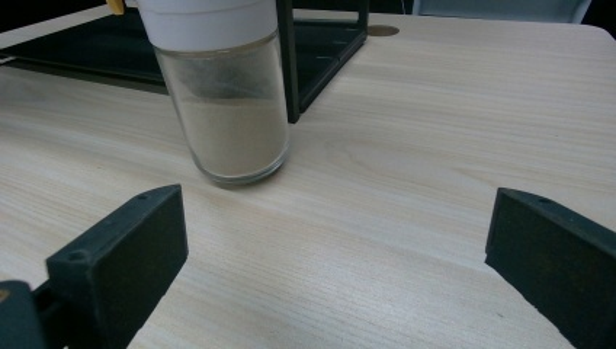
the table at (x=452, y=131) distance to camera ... 23.8 cm
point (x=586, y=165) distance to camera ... 20.3 cm
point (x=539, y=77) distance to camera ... 30.1 cm
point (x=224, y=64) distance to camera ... 15.0 cm
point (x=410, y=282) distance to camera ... 14.5 cm
